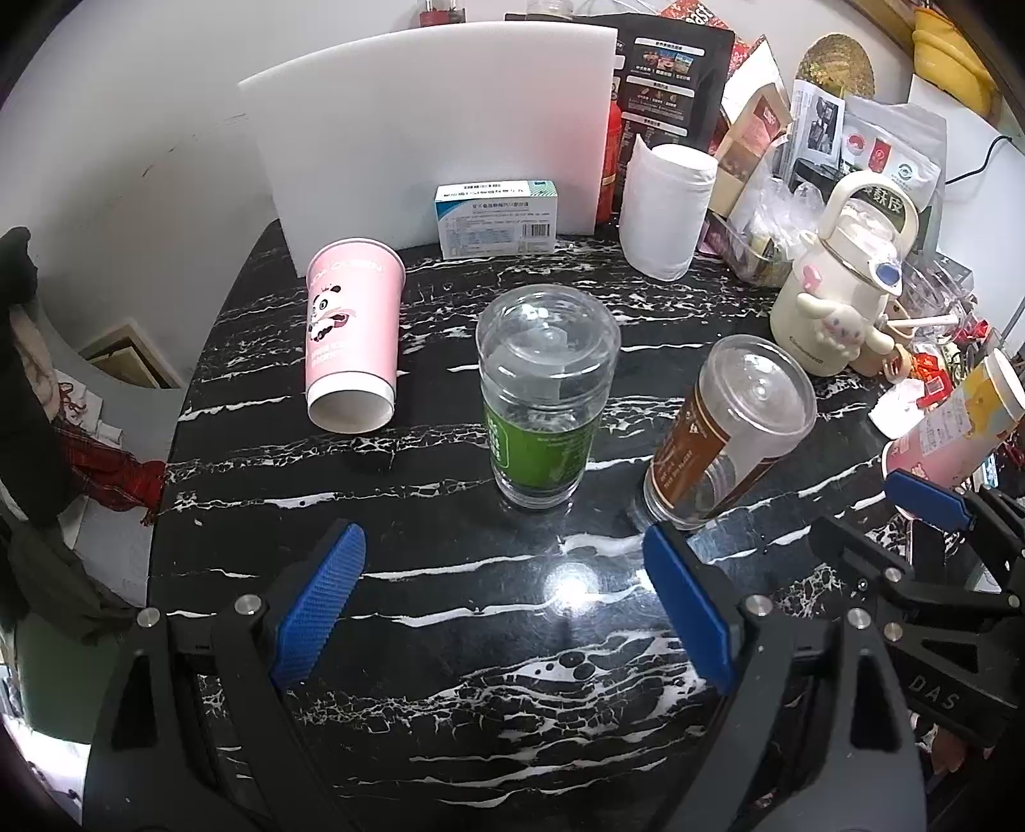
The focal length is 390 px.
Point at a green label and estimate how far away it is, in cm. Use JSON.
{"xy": [532, 457], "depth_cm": 18.8}
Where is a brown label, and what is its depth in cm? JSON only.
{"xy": [696, 440], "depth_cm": 16.8}
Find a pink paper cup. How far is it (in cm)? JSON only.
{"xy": [353, 278], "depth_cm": 26.9}
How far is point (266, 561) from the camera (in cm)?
22.5
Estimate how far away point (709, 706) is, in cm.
16.5
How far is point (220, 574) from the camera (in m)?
0.216
